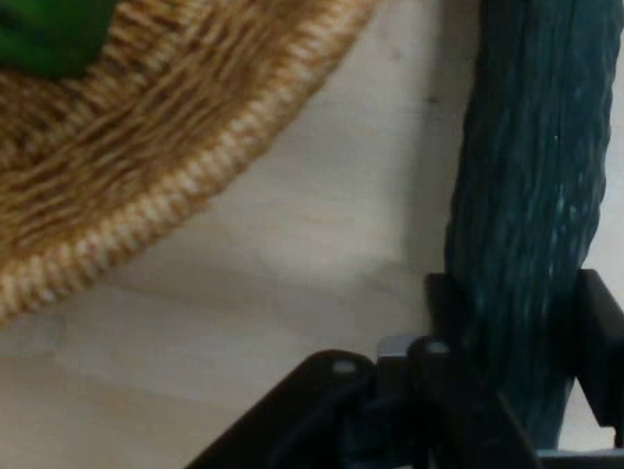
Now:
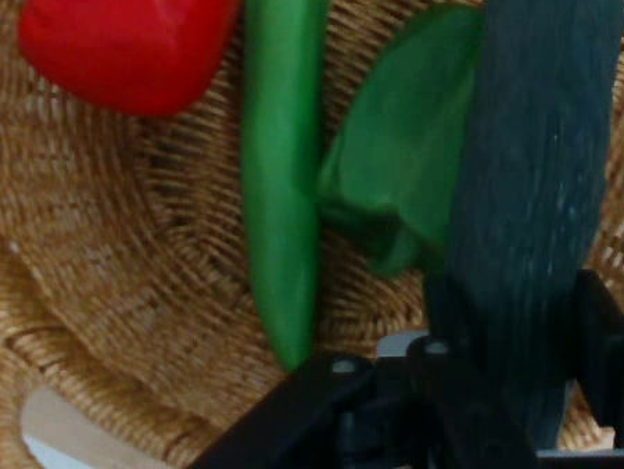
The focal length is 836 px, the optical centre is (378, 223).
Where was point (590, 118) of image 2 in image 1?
moved
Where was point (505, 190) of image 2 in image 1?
moved
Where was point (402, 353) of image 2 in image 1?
on the gripper
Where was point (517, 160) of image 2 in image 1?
moved
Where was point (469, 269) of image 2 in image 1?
moved
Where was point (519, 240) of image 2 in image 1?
moved
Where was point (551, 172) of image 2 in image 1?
moved
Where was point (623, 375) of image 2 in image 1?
on the gripper
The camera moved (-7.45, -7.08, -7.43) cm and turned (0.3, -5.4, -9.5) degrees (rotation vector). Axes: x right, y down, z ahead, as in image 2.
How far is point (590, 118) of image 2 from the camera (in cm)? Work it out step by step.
Same point in image 1: it moved, so can't triangulate
Estimated depth ≈ 17.9 cm
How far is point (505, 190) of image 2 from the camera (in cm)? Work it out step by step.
Same point in image 1: it moved, so can't triangulate
Estimated depth ≈ 18.1 cm
